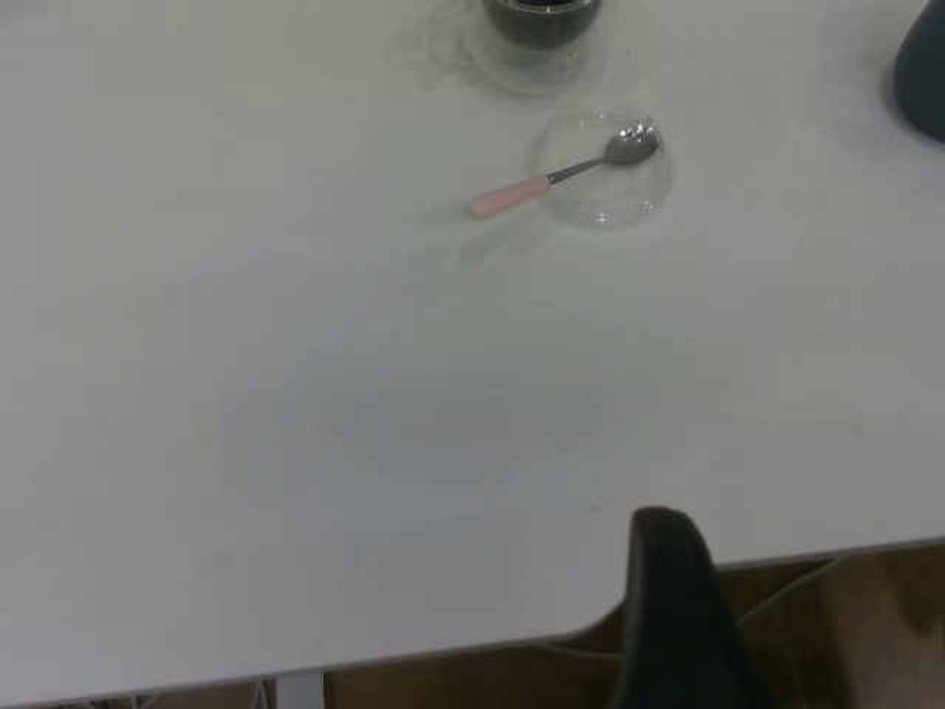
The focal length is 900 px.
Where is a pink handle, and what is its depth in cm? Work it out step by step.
Location: (499, 200)
Endpoints: (472, 211), (549, 180)
Apparent span = sqrt((549 - 472)^2 + (211 - 180)^2) = 83 px
Physical span ≈ 5.1 cm
Distance from the camera = focal length * physical span / apparent span = 900 * 5.1 / 83 = 55.3 cm
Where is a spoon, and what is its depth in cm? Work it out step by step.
Location: (635, 144)
Endpoints: (471, 204), (655, 137)
Apparent span = sqrt((655 - 471)^2 + (204 - 137)^2) = 196 px
Physical span ≈ 12.5 cm
Distance from the camera = focal length * physical span / apparent span = 900 * 12.5 / 196 = 57.4 cm
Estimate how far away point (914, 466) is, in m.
0.484
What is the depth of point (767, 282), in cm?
53.2
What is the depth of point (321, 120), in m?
0.586
